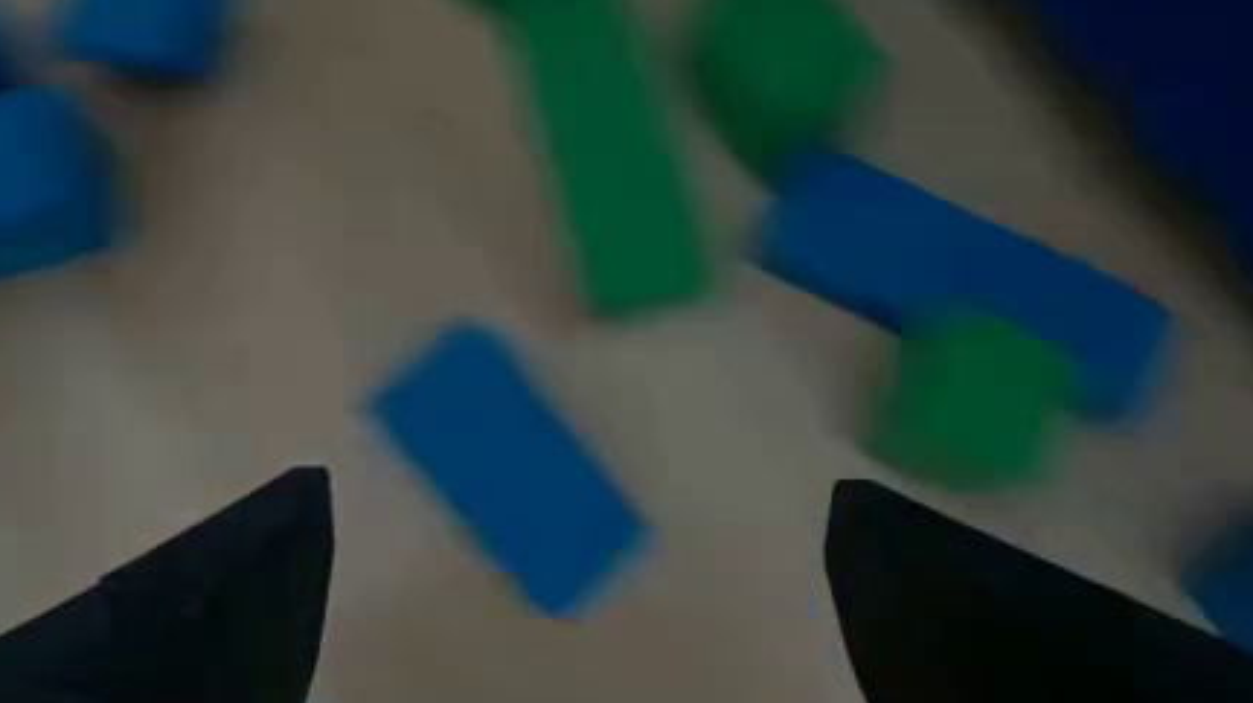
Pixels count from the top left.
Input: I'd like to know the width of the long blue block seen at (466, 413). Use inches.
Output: 1.2 in
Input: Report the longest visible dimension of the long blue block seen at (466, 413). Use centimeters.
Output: 6.3 cm
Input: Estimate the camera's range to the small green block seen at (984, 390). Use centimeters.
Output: 19.1 cm
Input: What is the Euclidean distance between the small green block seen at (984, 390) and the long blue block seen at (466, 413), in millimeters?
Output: 105 mm
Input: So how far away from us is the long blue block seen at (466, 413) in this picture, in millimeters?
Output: 198 mm
